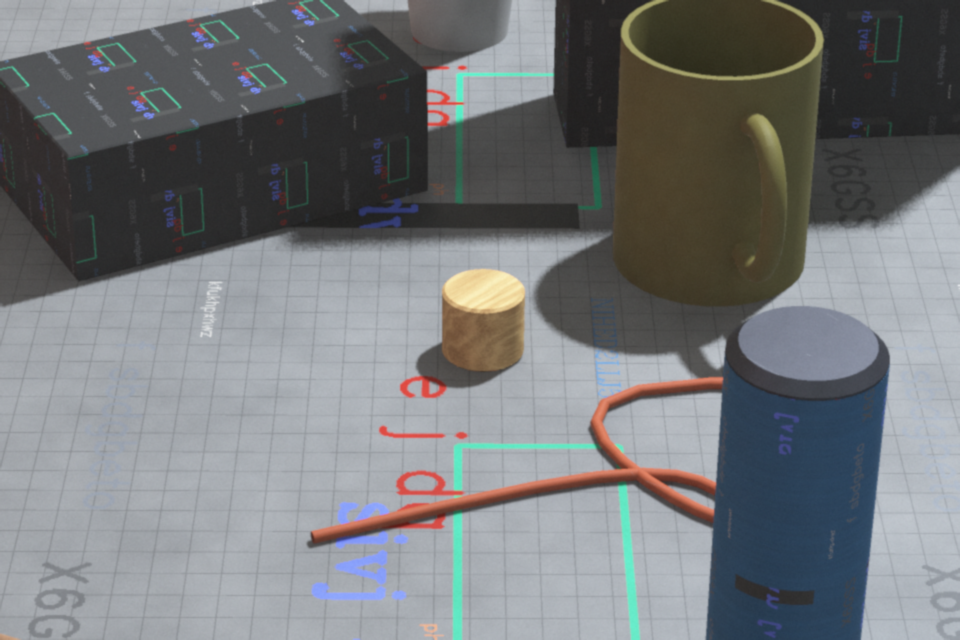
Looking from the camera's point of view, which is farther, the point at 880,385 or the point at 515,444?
the point at 515,444

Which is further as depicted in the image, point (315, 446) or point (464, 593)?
point (315, 446)

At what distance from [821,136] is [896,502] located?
0.292 m

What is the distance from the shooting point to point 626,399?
106.6cm

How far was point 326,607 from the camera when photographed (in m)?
0.955

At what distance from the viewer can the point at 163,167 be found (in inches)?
44.80

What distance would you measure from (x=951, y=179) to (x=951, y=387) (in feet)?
0.578

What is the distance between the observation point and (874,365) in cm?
84.8

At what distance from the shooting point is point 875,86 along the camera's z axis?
1247 millimetres

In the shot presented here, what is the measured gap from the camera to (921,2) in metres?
1.226

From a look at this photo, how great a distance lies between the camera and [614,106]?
48.86 inches

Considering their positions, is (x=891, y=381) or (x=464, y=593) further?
(x=891, y=381)

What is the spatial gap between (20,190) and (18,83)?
5.0 cm

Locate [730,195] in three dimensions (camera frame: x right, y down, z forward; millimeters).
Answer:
(104, -52, 1103)

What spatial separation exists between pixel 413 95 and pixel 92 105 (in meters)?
0.142

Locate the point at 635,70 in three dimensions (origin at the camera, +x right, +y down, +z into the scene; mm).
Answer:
(64, -103, 1097)

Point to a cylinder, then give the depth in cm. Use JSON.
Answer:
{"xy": [483, 320], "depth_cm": 107.3}

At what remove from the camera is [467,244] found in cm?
117.4
